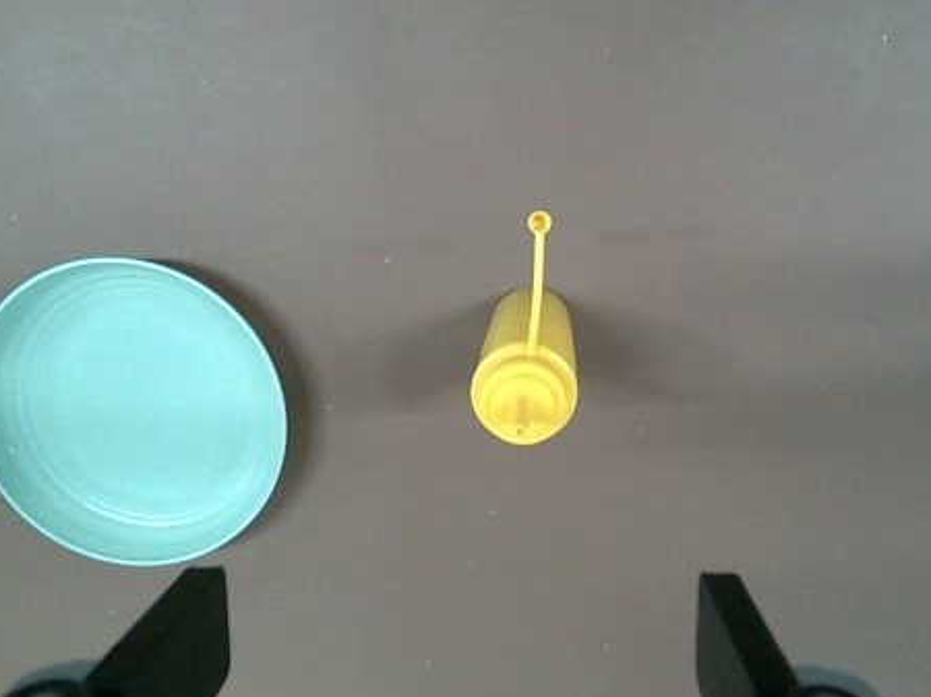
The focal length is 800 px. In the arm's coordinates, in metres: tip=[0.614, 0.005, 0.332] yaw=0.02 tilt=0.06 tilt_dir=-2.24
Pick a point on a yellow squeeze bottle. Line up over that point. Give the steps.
Yellow squeeze bottle: at (524, 383)
Spot straight below the gripper: (509, 367)
Offset right in the image ≈ 0.006 m
Offset up in the image ≈ -0.007 m
Image right, in the arm's axes = (cos(yaw), sin(yaw)) = (cos(0.02), sin(0.02)) = (1.000, 0.020)
Image up, in the arm's axes = (-sin(yaw), cos(yaw)) = (-0.020, 1.000)
Move = offset right × image right + offset up × image up = 0.006 × (1.000, 0.020) + (-0.007) × (-0.020, 1.000) = (0.006, -0.007) m
Target = tip + move = (0.614, 0.005) + (0.006, -0.007) = (0.620, -0.002) m
Distance to move = √(0.006² + (-0.007)²) = 0.009 m
Lined up to begin with (within 0.02 m)? 0.009 < 0.02, so yes
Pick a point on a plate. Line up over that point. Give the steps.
Plate: at (129, 410)
Spot straight below the gripper: (509, 367)
Offset right in the image ≈ -0.251 m
Offset up in the image ≈ -0.064 m
Image right, in the arm's axes = (cos(yaw), sin(yaw)) = (cos(0.02), sin(0.02)) = (1.000, 0.020)
Image up, in the arm's axes = (-sin(yaw), cos(yaw)) = (-0.020, 1.000)
Move = offset right × image right + offset up × image up = -0.251 × (1.000, 0.020) + (-0.064) × (-0.020, 1.000) = (-0.250, -0.069) m
Target = tip + move = (0.614, 0.005) + (-0.250, -0.069) = (0.364, -0.064) m
Distance to move = √((-0.250)² + (-0.069)²) = 0.259 m
Lined up to begin with (within 0.02 m)? 0.259 ≥ 0.02, so no
